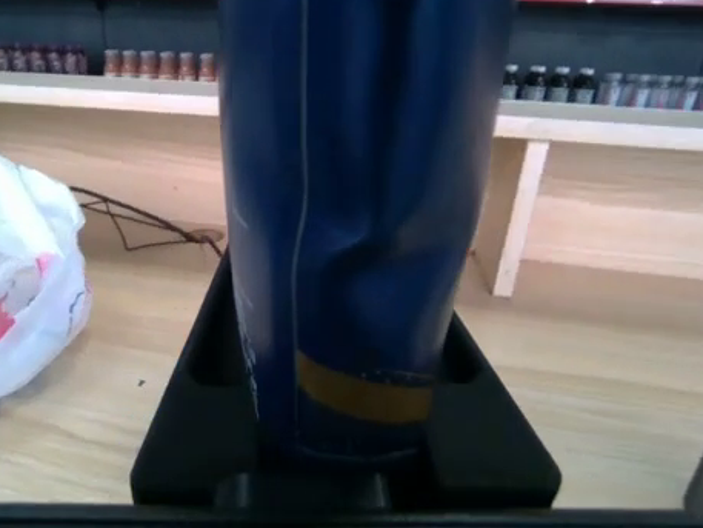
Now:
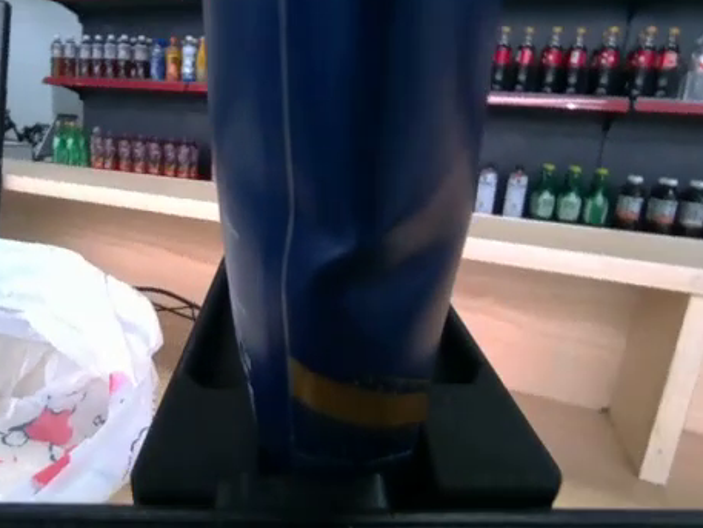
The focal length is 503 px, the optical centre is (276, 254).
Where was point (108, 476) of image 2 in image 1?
[54, 334]
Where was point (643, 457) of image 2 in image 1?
[496, 279]
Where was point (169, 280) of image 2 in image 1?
[79, 181]
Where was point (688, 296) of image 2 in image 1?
[525, 141]
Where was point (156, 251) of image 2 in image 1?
[60, 152]
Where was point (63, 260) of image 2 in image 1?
out of view
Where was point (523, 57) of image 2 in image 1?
out of view
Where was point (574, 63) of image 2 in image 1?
out of view
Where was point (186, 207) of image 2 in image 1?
[88, 98]
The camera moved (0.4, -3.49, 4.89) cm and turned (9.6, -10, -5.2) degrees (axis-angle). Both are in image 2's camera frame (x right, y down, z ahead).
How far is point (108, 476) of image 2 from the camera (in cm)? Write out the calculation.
Match in image 1: (54, 334)
Lens distortion: small
Without the rotation = (54, 334) rotated by (-9.6, 10, 5.2) degrees = (136, 399)
Disparity in y = 399 − 476 = -77 px
Pixels from centre = 399 − 254 = 145 px
Depth = (focal length × move down − pixels from centre × move ahead) ÷ disparity = (503 × (-3.49) − 145 × 4.89) ÷ (-77) = (-1755.47 − 709.05) ÷ (-77) = -2464.52 ÷ (-77) = 32.0 cm
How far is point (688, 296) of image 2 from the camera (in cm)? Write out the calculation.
Match in image 1: (525, 141)
Lens distortion: small
Without the rotation = (525, 141) rotated by (-9.6, 10, 5.2) degrees = (646, 249)
Disparity in y = 249 − 296 = -47 px
Pixels from centre = 249 − 254 = -5 px
Depth = (focal length × move down − pixels from centre × move ahead) ÷ disparity = (503 × (-3.49) − (-5) × 4.89) ÷ (-47) = (-1755.47 − (-24.45)) ÷ (-47) = -1731.02 ÷ (-47) = 36.8 cm
